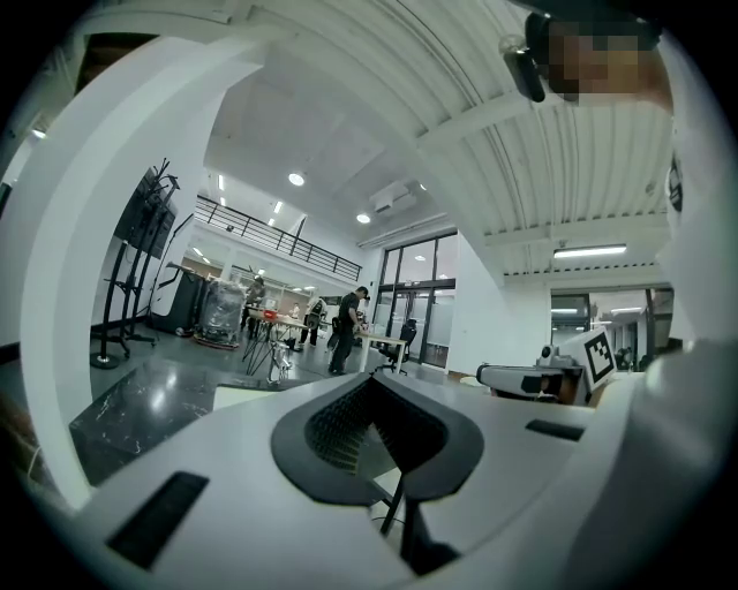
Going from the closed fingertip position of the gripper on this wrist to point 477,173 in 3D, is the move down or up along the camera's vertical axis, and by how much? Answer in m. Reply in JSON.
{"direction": "up", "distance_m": 1.334}

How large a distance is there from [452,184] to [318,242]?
6.292 meters

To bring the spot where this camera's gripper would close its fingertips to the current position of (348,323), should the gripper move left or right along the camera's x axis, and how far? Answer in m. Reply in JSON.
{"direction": "left", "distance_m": 0.336}

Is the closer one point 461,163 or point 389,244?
point 461,163

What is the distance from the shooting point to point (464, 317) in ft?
14.115

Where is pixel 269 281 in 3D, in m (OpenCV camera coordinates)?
(-3.837, -0.400, 6.177)

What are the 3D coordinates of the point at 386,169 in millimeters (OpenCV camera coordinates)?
(555, -3835, 4802)

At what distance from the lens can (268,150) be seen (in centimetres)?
413.5

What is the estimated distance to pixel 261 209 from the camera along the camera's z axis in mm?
6630

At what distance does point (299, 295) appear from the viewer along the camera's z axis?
690.4 centimetres

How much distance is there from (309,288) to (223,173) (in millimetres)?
5753

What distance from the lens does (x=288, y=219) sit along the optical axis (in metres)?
7.252

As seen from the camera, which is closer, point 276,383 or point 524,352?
point 276,383

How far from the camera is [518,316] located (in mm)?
3306

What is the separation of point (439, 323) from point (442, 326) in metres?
0.133

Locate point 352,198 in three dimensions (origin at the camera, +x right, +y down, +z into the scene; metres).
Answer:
(-0.645, -3.592, 6.217)

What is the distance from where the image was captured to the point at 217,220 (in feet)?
13.969

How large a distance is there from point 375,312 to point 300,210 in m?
5.248

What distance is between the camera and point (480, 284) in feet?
13.776

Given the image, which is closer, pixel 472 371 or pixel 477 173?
pixel 477 173

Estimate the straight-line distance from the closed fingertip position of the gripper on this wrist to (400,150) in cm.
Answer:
184.8

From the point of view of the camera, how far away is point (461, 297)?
449.6 centimetres

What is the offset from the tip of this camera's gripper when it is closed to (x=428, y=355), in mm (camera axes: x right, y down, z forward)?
(1837, 1928, 4998)

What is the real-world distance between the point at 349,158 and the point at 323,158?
858 mm

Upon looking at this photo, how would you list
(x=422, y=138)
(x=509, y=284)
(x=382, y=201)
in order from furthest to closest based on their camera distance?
(x=382, y=201), (x=509, y=284), (x=422, y=138)

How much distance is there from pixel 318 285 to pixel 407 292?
12.034ft

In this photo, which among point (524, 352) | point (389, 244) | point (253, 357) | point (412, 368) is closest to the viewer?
point (253, 357)
